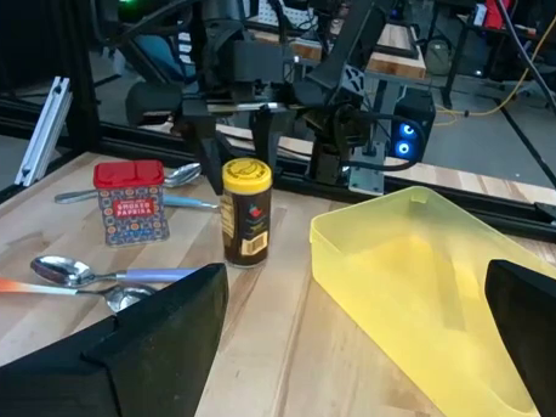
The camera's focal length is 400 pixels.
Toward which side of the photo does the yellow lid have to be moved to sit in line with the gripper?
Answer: Right
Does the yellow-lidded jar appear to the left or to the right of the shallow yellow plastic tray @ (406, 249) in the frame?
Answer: Left
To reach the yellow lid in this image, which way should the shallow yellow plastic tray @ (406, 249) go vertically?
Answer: Up
